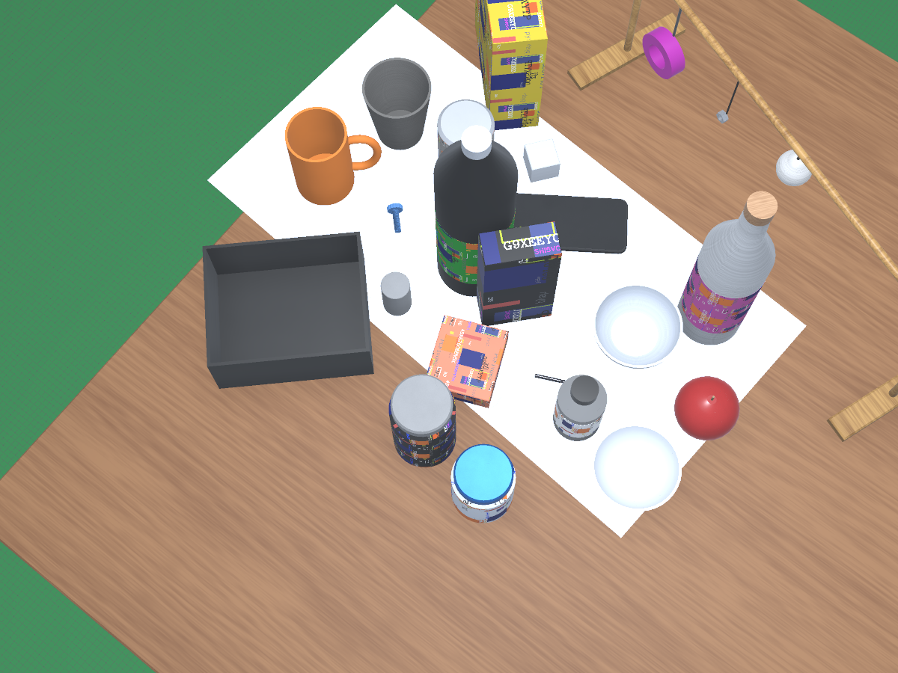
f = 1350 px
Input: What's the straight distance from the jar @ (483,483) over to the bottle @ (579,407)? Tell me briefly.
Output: 0.4 feet
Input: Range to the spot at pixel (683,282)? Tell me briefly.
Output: Its depth is about 5.3 feet.
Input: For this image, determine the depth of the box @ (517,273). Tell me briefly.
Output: The camera is 4.8 feet from the box @ (517,273).
